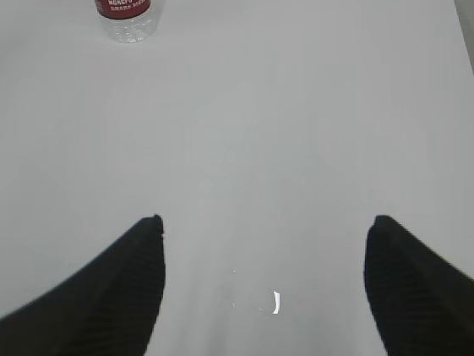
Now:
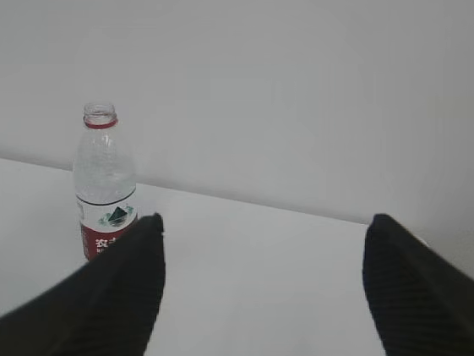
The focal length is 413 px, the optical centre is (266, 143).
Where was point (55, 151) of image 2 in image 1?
out of view
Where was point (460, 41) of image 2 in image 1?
out of view
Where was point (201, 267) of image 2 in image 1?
[217, 26]
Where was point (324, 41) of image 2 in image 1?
out of view
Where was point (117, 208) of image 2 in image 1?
out of view
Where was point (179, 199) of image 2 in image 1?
out of view
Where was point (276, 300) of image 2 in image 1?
[293, 48]
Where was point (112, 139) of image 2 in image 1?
out of view
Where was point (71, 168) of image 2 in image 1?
out of view
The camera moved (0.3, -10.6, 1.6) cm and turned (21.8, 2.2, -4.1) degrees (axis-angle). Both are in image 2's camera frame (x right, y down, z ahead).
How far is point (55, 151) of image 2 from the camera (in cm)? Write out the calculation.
Match in image 1: out of view, so can't triangulate
Depth by eye ≈ 68.5 cm
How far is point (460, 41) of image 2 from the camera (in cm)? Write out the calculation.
Match in image 1: out of view, so can't triangulate
Depth by eye ≈ 50.6 cm
